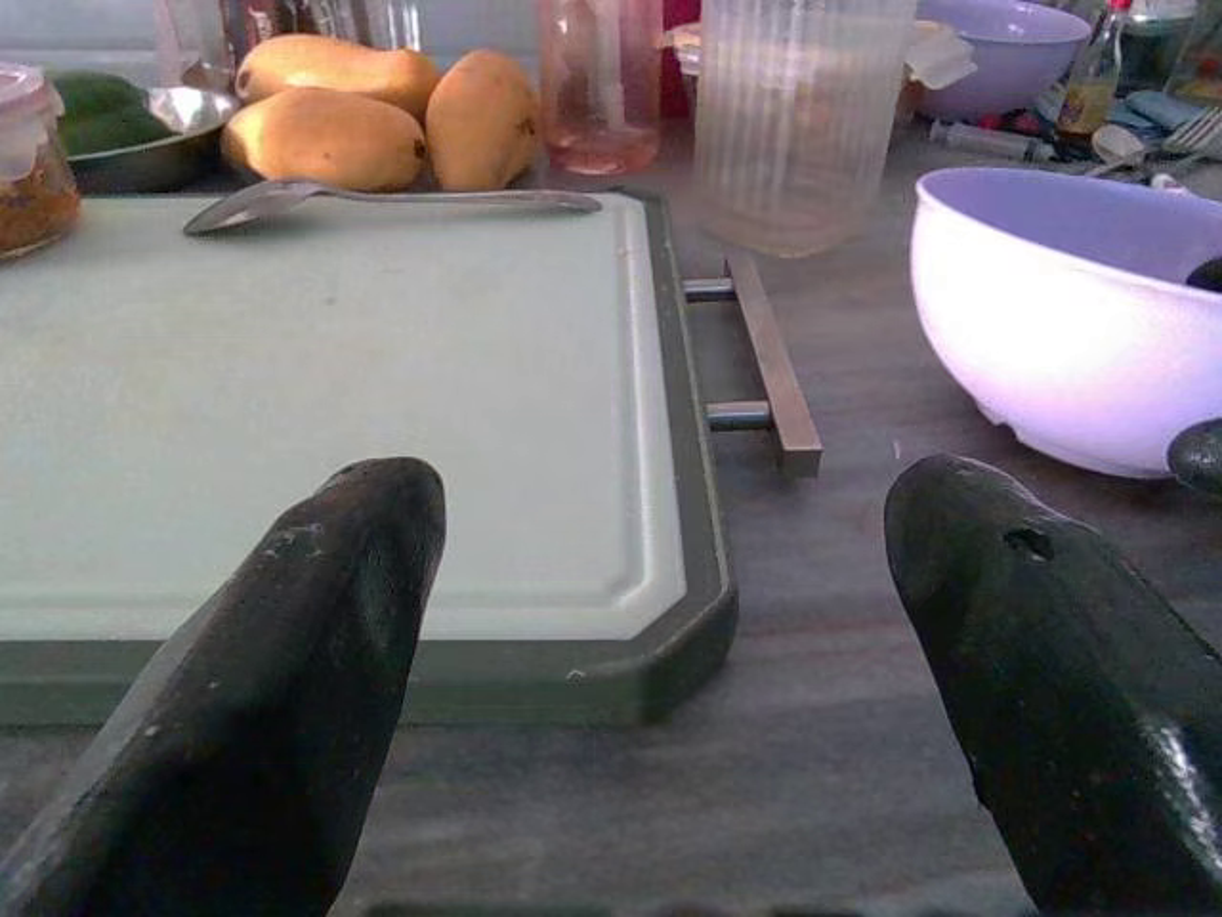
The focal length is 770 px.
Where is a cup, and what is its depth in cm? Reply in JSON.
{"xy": [799, 75], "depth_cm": 31.2}
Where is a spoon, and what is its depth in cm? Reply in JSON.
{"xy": [264, 199], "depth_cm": 33.7}
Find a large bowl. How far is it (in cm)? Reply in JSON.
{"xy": [1058, 314], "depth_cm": 18.6}
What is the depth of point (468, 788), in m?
0.148
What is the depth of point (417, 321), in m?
0.266
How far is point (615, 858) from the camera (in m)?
0.138
